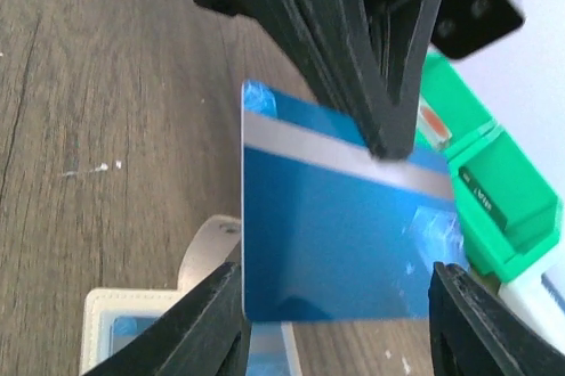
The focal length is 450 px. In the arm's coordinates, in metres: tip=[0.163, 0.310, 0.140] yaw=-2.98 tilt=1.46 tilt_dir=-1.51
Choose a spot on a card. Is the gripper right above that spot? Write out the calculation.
Card: pixel (336, 221)
Where the gripper would land: (328, 298)
Error right in the image ≈ -0.003 m
Error up in the image ≈ 0.017 m
Image right, in the arm's axes = (cos(yaw), sin(yaw)) = (cos(-2.98), sin(-2.98)) = (-0.987, -0.161)
Image up, in the arm's axes = (-sin(yaw), cos(yaw)) = (0.161, -0.987)
Move = error right * image right + error up * image up = -0.003 * (-0.987, -0.161) + 0.017 * (0.161, -0.987) = (0.006, -0.016) m
New position = tip + move = (0.163, 0.310) + (0.006, -0.016) = (0.169, 0.294) m
Length of the move = sqrt(0.006^2 + (-0.016)^2) = 0.017 m
Lined up (within 0.02 m)? 0.017 < 0.02, so yes
